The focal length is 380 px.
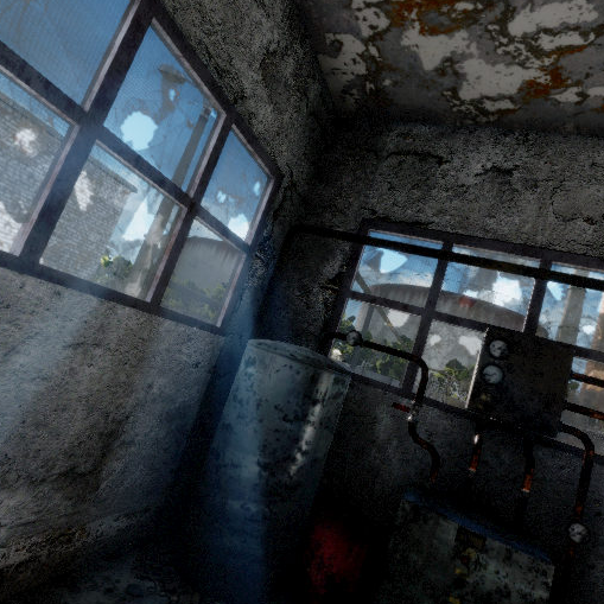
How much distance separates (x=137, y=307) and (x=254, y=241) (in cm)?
204

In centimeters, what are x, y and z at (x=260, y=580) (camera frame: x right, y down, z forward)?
(-44, 298, 411)

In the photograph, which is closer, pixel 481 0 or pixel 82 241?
pixel 481 0

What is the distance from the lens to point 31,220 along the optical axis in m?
2.81

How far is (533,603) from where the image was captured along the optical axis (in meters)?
3.40

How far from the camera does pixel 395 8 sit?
4441 mm

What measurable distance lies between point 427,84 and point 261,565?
6.46 m

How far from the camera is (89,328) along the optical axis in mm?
3359

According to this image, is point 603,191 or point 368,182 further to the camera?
point 368,182

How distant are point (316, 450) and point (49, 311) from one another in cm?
304

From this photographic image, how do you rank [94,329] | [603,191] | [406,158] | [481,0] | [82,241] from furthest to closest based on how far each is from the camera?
[82,241] → [406,158] → [603,191] → [481,0] → [94,329]

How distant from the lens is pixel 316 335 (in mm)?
5849

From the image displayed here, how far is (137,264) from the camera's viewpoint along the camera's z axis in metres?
10.6

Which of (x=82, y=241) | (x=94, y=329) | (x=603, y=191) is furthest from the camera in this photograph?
(x=82, y=241)

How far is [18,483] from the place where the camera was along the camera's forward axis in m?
3.15

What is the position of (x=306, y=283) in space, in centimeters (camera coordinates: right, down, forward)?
(9, -31, 613)

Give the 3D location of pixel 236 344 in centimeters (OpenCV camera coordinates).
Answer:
(-94, 62, 555)

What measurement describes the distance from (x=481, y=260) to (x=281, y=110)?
3270mm

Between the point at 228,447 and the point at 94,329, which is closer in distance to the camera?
the point at 94,329

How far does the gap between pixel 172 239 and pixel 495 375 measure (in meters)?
4.02

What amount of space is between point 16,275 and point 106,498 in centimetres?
258

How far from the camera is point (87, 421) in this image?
3585 millimetres

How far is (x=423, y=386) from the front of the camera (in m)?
4.74
